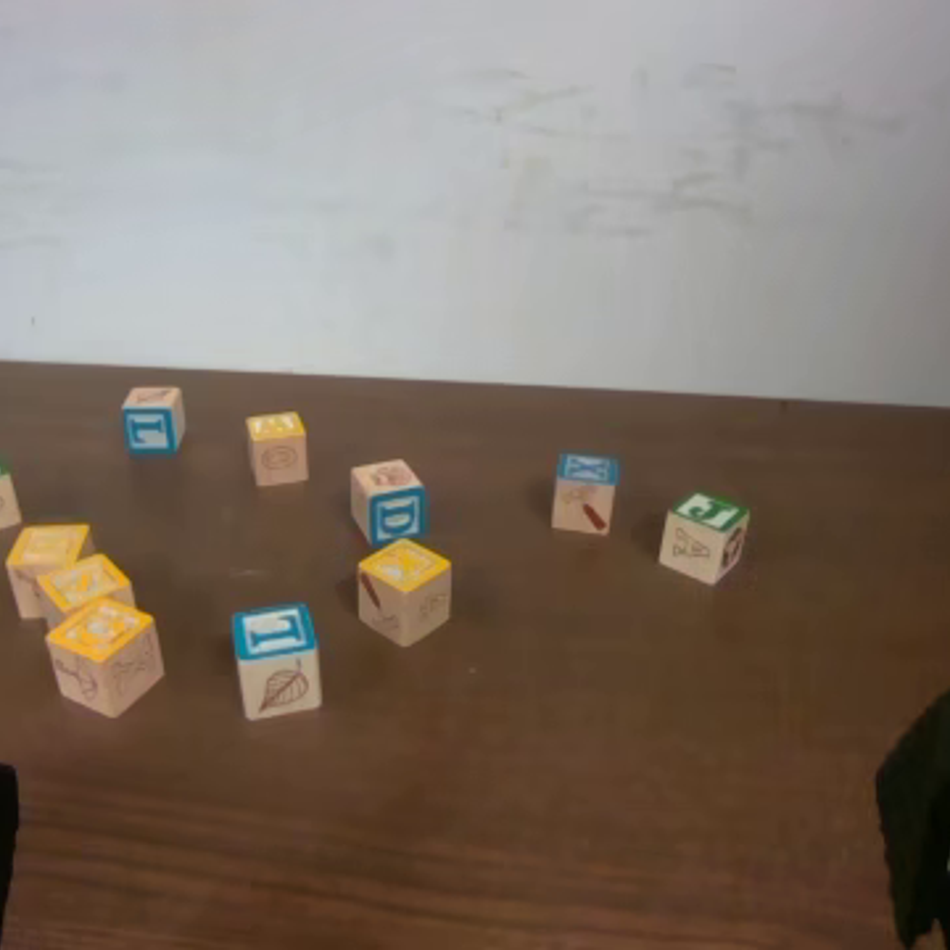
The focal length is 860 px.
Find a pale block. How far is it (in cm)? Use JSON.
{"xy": [275, 645], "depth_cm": 32.5}
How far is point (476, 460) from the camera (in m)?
0.520
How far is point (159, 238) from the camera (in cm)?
60.1
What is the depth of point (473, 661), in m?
0.364
